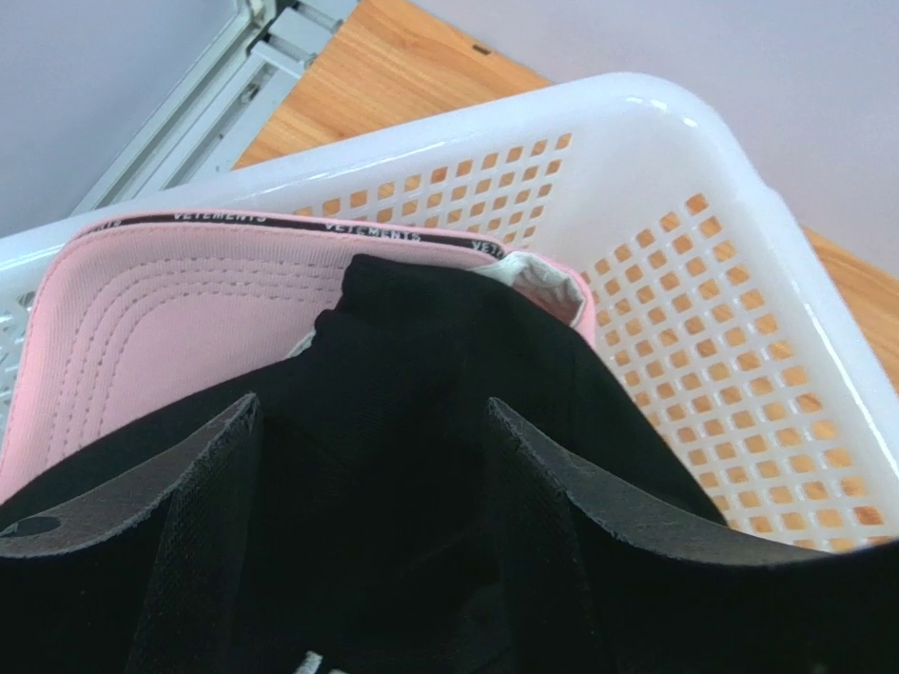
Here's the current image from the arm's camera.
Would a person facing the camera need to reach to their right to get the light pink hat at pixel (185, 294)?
yes
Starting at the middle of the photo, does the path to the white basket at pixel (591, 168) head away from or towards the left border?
away from
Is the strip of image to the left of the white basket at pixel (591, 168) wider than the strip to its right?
yes
